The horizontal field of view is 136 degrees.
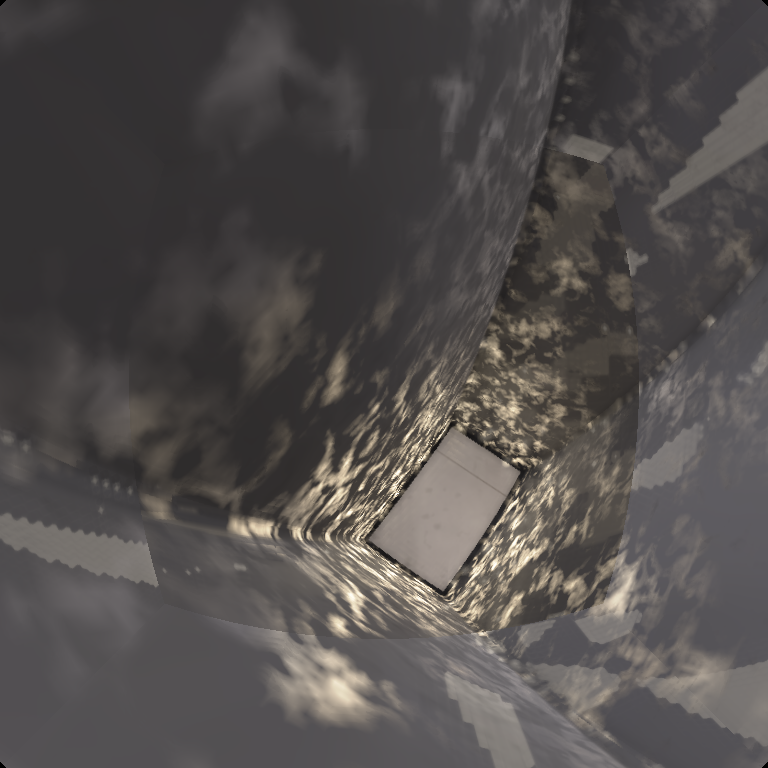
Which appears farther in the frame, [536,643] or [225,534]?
[536,643]

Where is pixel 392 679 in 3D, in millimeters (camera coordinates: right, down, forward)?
(4, 157, 122)

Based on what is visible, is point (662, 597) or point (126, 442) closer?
point (126, 442)

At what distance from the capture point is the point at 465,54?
0.362ft

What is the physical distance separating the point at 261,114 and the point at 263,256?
53mm

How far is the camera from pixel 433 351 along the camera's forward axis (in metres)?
0.398

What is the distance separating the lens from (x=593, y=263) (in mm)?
416

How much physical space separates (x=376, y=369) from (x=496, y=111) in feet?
0.775

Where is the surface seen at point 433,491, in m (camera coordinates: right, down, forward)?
(0.176, 0.382, 1.103)

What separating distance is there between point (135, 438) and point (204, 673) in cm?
8.6

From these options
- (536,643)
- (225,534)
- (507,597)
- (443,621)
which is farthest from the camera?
(507,597)

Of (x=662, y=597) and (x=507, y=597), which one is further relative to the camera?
(x=507, y=597)

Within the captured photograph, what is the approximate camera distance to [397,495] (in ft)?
3.585

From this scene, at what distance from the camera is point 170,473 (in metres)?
0.122

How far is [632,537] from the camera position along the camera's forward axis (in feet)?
0.941

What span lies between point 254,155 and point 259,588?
0.188 metres

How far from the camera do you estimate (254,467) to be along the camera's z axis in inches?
7.32

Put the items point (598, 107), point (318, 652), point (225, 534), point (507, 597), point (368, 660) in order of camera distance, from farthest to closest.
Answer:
point (507, 597)
point (598, 107)
point (225, 534)
point (368, 660)
point (318, 652)

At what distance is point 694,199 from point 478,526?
3.590 feet

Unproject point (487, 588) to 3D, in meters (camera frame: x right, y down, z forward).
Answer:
(0.248, 0.490, 0.644)

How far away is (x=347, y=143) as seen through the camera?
0.105m

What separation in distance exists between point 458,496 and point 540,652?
31.91 inches

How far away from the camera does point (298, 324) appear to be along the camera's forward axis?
0.151m
